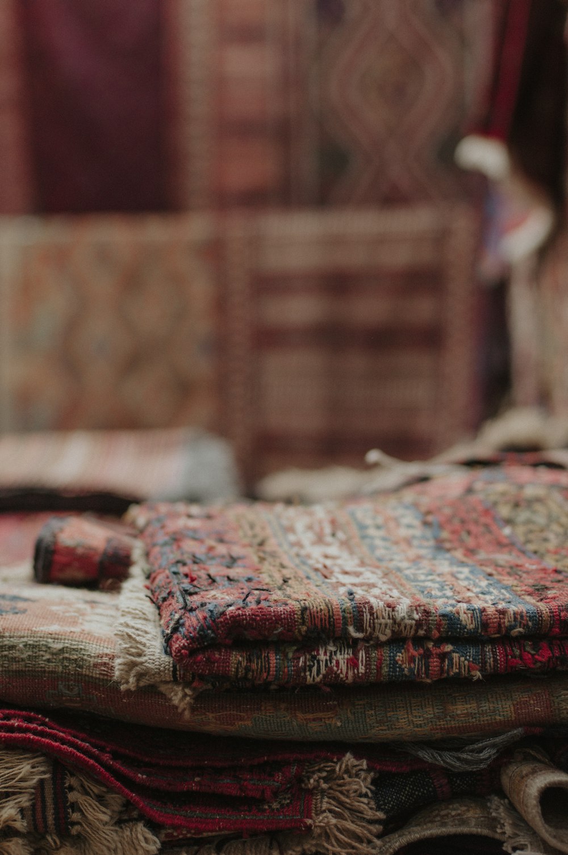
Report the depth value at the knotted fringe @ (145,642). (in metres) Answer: ~1.651 metres
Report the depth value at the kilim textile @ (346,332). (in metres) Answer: ~4.083 metres
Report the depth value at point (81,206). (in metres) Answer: ~4.388 metres
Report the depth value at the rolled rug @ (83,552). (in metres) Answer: ~1.999 metres
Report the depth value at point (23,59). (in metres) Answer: ~4.296 metres
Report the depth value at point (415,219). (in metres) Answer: ~3.982 metres
